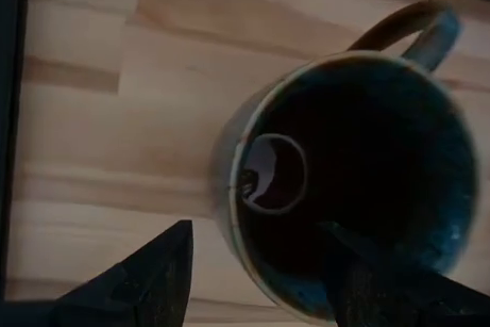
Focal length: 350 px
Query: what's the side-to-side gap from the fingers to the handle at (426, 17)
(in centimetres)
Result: right: 7.0
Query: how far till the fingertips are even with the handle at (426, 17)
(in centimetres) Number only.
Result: 5.5
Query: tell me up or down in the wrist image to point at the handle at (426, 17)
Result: up
